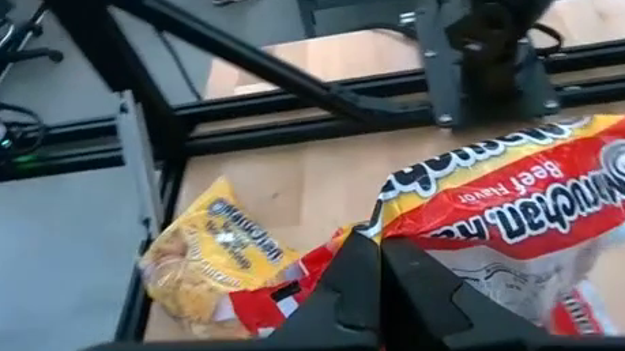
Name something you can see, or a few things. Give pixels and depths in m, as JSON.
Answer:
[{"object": "red Maruchan packet", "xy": [548, 210], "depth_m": 0.112}]

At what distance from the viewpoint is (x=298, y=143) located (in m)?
0.51

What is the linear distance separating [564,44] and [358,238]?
21.15 inches

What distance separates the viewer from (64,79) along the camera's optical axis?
228.6cm

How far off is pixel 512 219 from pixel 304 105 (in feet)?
1.41

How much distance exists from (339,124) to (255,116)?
114 millimetres

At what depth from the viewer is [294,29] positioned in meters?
2.14

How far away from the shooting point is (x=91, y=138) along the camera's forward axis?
0.58 meters

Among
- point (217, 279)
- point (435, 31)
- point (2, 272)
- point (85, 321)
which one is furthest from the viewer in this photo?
point (2, 272)

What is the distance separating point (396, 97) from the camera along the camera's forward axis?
51.1 centimetres

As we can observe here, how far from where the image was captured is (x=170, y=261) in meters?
0.41

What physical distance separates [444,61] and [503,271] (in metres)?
0.43

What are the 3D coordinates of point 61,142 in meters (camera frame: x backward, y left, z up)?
(-0.587, 0.321, 0.043)

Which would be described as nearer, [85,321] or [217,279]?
[217,279]

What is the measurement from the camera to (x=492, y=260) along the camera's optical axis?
10.9cm

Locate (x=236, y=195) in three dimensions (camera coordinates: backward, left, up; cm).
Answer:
(-48.4, 8.1, -2.1)

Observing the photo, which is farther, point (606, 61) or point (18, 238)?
point (18, 238)

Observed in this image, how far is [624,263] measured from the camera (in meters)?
0.35
